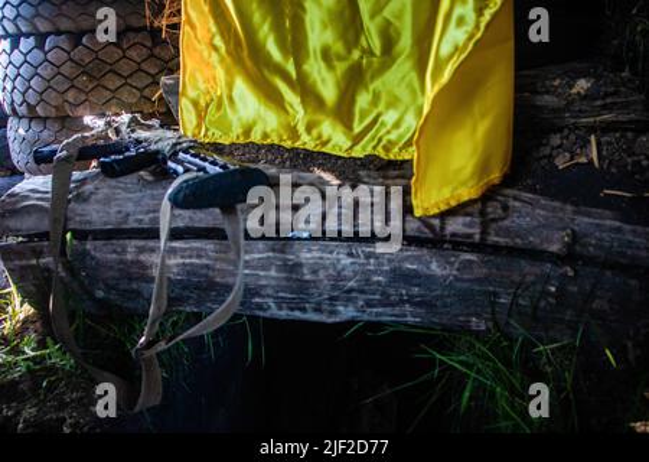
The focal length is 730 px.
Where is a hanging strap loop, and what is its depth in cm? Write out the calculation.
Pixel: (159, 292)
Opposite edges: (72, 139), (159, 402)
Apparent size = √((159 − 72)² + (402 − 139)²) = 277 px
Physical size ≈ 43.0 cm
Depth = focal length × physical size / apparent size = 730 × 43.0 / 277 = 113.3 cm
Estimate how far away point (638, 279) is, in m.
1.056
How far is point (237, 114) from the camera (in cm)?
134.9
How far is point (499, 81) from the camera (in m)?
1.103
